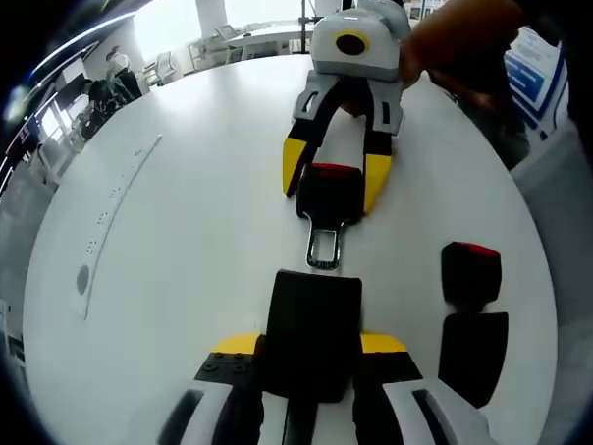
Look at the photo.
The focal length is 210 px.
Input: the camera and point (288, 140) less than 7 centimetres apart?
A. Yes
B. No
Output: B. No
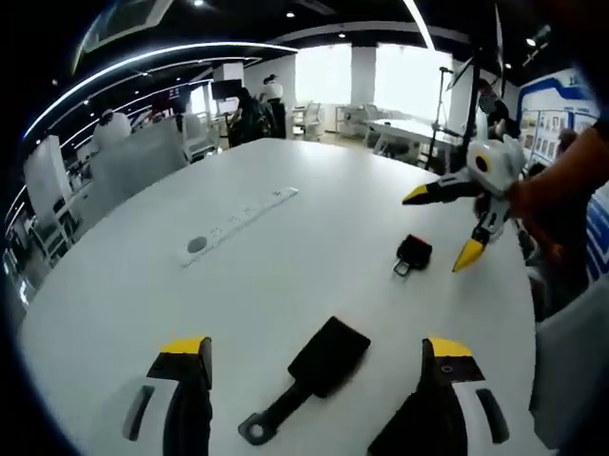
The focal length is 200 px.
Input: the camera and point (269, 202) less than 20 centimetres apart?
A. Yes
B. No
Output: B. No
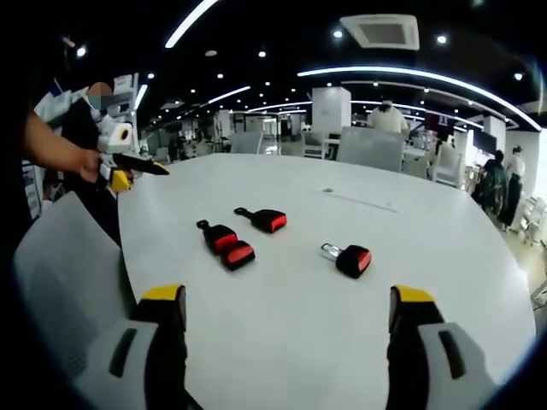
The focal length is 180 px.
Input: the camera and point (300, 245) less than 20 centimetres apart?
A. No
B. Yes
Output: A. No
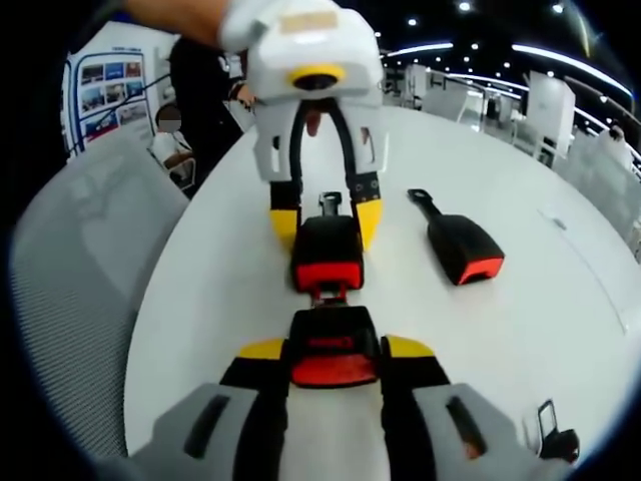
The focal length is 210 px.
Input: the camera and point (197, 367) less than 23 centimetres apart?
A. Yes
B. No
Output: A. Yes
